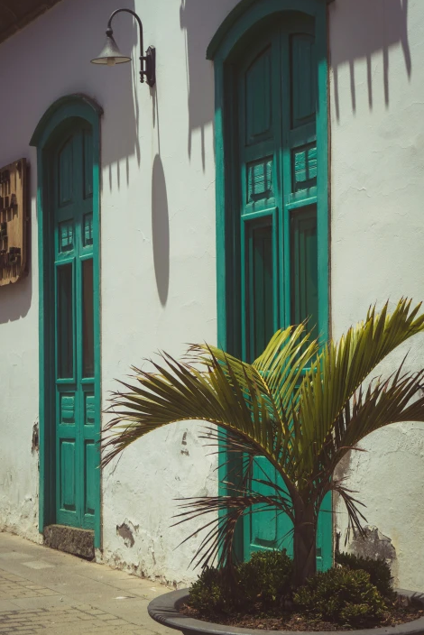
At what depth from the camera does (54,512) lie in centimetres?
952

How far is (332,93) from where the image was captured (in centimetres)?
590

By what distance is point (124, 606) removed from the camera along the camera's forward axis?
22.2 feet

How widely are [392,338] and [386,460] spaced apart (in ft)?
4.18

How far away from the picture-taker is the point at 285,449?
4.31 m

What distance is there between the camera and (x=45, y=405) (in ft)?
31.4

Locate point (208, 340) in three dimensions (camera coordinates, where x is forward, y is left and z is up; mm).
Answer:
(7049, 20, -149)

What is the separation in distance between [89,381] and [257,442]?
469 cm

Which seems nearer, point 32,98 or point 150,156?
point 150,156

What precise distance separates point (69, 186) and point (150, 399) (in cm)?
533

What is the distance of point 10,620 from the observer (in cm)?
637

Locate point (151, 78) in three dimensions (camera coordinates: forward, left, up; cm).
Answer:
(775, 43, 170)

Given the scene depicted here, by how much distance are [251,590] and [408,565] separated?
1.32m

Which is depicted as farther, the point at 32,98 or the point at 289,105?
the point at 32,98

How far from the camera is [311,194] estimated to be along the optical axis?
6.20 metres

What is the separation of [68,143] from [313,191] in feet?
12.7

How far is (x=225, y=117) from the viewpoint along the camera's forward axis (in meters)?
6.96

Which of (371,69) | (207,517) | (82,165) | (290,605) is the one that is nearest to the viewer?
(290,605)

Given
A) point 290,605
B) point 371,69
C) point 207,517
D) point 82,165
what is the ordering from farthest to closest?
point 82,165, point 207,517, point 371,69, point 290,605

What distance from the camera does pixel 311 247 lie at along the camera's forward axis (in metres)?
6.23

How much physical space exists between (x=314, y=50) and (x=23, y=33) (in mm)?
4680

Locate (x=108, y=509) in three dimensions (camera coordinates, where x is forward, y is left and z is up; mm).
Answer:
(8294, 785, -1456)

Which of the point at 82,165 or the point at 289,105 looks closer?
the point at 289,105
